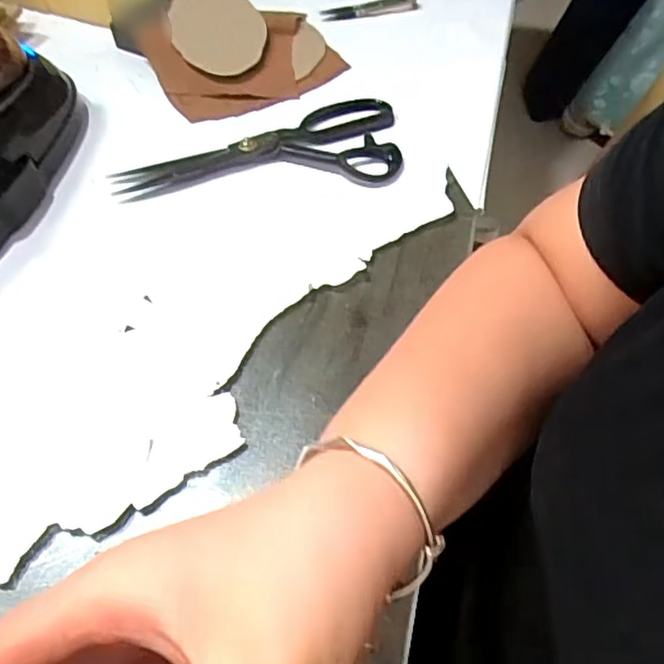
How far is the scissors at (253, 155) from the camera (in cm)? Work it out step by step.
Edge pixels: (108, 177), (403, 158)
Actual span across the line of sight ≈ 25.1 cm
Apparent span = √((403 − 108)² + (177 − 158)²) = 296 px
Focal length ≈ 620 px
Distance from the camera = focal length × actual span ÷ apparent span = 620 × 25.1 ÷ 296 = 52.6 cm
